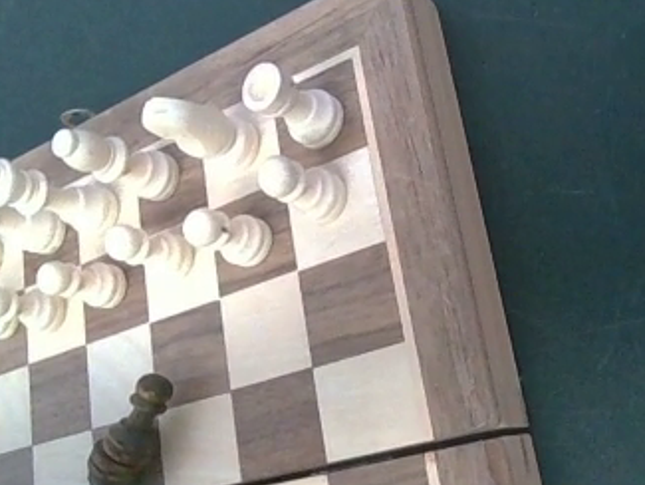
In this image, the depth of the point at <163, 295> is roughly 10 inches.
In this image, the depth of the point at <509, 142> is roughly 9 inches.
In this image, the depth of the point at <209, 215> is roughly 9 inches.
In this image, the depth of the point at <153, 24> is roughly 13 inches.
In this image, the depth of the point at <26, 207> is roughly 10 inches.
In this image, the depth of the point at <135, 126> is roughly 11 inches.
